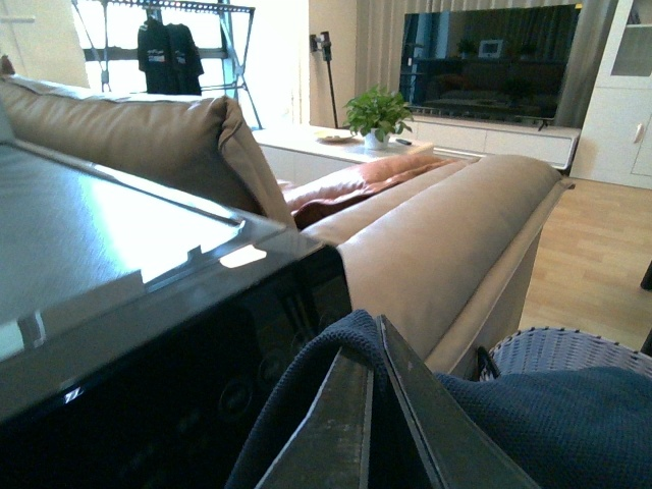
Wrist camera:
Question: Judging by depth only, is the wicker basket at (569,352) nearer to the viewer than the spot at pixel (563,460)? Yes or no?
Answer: No

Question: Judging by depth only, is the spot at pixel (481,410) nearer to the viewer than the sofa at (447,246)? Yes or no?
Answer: Yes

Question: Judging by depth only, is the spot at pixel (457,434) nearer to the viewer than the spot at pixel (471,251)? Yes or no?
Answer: Yes

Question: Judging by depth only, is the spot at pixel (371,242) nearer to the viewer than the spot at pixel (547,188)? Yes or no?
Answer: Yes

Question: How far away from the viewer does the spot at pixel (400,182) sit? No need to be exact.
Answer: About 0.95 m from the camera.

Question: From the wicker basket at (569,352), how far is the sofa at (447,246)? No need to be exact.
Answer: The distance is about 0.55 m.

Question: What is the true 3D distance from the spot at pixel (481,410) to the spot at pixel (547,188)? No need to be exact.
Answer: That's roughly 1.00 m.

